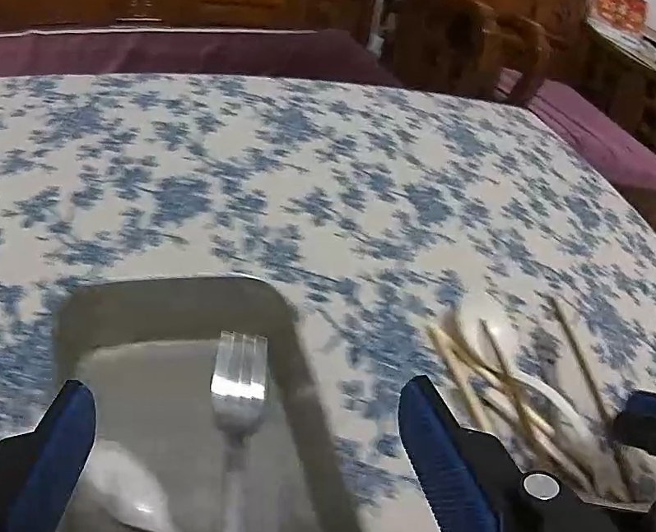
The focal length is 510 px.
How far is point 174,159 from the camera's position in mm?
441

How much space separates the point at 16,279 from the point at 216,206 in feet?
0.559

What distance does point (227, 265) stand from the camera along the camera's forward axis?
0.354m

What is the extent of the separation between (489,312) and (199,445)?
0.715 feet

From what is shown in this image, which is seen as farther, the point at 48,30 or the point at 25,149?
the point at 48,30

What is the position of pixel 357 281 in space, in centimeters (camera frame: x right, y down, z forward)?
(2.2, 1.2, 37.4)

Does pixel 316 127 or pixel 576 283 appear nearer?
pixel 576 283

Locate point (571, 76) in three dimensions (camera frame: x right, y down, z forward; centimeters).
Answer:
(84.5, -62.3, 148.8)

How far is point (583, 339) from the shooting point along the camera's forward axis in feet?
1.273

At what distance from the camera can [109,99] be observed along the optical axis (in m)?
0.503

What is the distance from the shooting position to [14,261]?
0.304 metres

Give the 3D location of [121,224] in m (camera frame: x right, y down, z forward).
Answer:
(-0.155, -0.031, 0.359)

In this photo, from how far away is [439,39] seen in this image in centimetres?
90.8

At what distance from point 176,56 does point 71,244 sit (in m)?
0.712

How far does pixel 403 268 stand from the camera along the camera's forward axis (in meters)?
0.398

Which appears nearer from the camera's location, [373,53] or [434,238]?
[434,238]

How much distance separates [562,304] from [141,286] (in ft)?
1.139

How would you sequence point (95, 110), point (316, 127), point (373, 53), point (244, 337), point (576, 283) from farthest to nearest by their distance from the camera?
point (373, 53), point (316, 127), point (95, 110), point (576, 283), point (244, 337)

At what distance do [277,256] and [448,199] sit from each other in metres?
0.208

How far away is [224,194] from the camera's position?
1.366 feet

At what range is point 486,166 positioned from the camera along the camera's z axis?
579mm

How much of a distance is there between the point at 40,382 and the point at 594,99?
1690mm

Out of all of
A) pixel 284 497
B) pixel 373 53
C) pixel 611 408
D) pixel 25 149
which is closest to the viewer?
pixel 284 497
